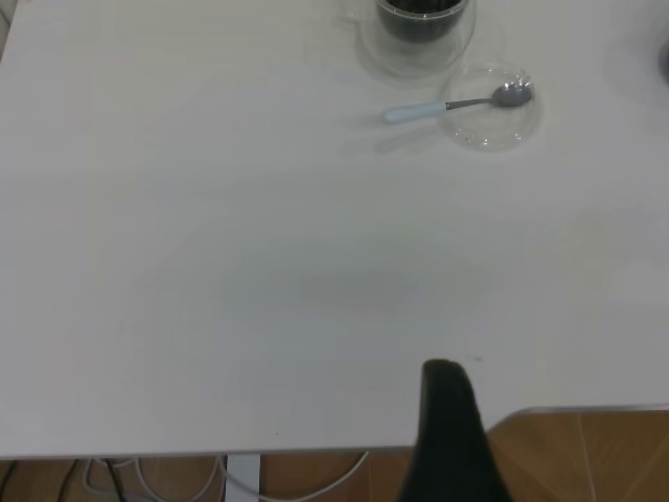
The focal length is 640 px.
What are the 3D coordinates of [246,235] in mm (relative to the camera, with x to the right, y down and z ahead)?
(-78, -19, 520)

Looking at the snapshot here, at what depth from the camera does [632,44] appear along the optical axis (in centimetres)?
59.5

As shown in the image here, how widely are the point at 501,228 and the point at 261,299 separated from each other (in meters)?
0.20

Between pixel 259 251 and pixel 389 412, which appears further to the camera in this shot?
pixel 259 251

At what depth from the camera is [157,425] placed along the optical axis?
45.6 centimetres

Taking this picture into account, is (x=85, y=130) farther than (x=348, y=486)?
No

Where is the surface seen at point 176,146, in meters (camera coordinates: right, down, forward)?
(-0.143, -0.097, 0.557)

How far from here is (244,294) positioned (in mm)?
498

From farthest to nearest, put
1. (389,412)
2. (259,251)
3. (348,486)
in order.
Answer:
(348,486)
(259,251)
(389,412)

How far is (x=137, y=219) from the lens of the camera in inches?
20.76

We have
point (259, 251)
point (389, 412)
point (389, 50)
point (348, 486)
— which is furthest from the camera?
point (348, 486)

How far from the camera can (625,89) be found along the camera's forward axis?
1.881ft

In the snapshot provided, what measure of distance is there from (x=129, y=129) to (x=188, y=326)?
0.20 metres

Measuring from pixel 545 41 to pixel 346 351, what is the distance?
350mm

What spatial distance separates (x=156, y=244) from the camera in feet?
1.70

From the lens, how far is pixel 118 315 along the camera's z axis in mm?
492

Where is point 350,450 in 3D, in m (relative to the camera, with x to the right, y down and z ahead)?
(0.006, 0.134, 0.450)

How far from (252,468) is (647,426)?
2.249 feet

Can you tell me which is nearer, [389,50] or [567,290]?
[567,290]

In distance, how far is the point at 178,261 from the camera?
51.1cm

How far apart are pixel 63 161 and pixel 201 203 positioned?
128 millimetres

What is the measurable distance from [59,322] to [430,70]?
381 millimetres

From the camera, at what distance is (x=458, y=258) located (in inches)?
19.97
